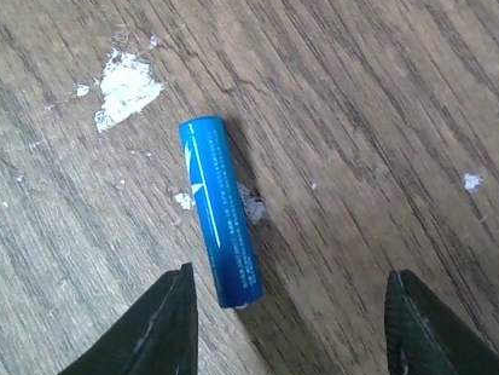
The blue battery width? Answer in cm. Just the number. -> 1.0
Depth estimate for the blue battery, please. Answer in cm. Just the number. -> 10.7
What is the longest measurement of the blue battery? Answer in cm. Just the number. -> 4.3
